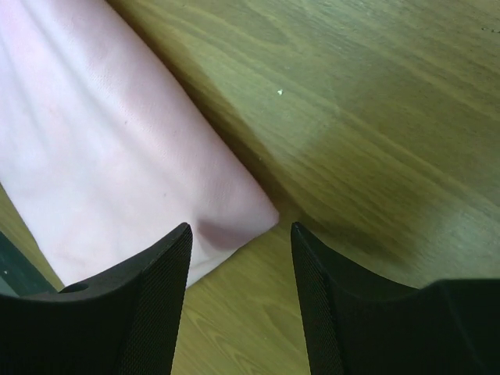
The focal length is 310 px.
If we only count the gripper's forward direction, how far is the cloth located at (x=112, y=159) from the fingertips?
a. 7.2 cm
b. 4.3 cm
Answer: b
State the lateral offset of the cloth with respect to the gripper tips.
a. right: 7.2 cm
b. left: 7.2 cm
Answer: b
